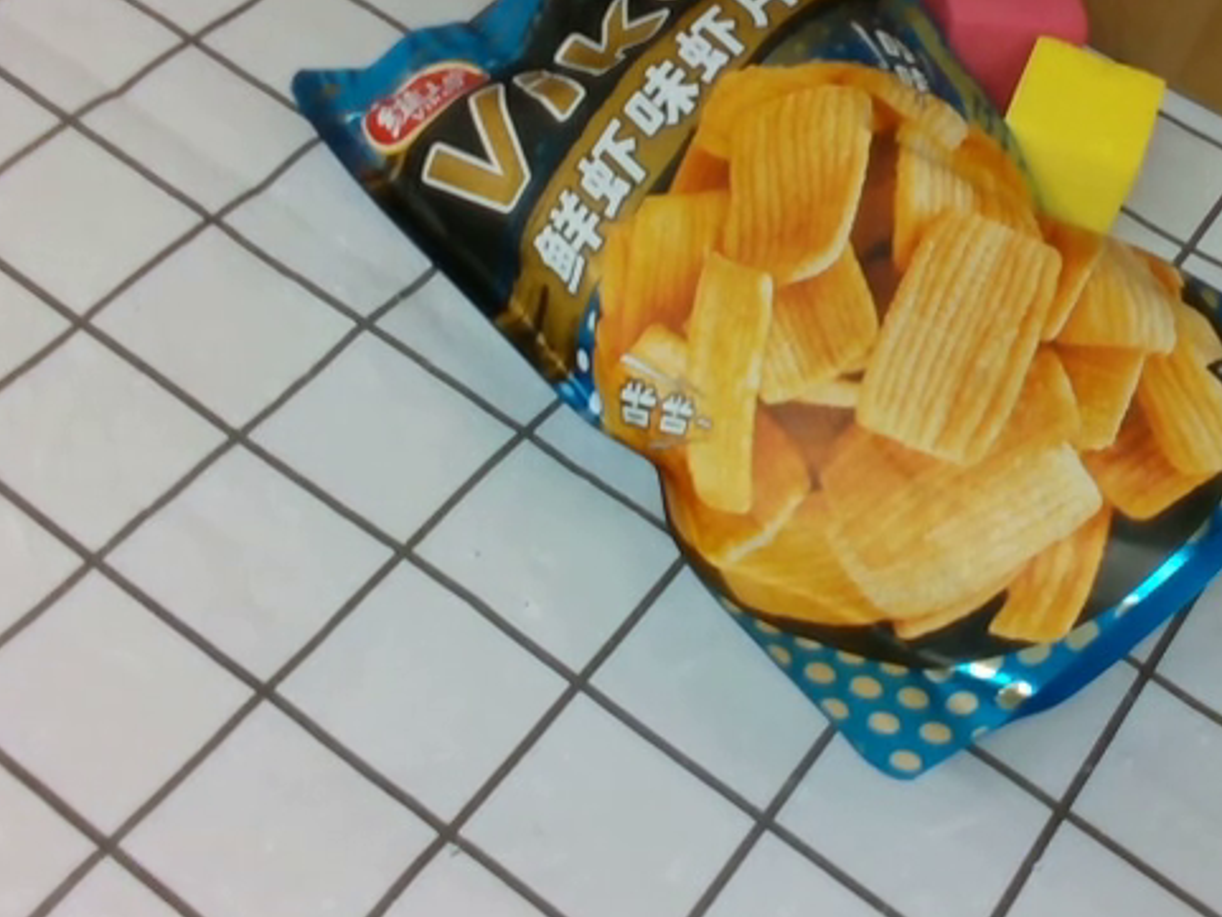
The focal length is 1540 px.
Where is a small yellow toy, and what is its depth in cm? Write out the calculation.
Position in the image: (1083, 113)
Endpoints: (1010, 111), (1141, 160)
Span in the image = √((1141 − 1010)² + (160 − 111)²) = 140 px
Actual span ≈ 3.4 cm
Distance from the camera = focal length × actual span ÷ span in the image = 1540 × 3.4 ÷ 140 = 37.4 cm
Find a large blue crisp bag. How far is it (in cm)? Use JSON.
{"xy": [959, 440], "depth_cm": 30.9}
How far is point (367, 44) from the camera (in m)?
0.404
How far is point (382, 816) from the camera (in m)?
0.297
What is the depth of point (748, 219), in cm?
32.9
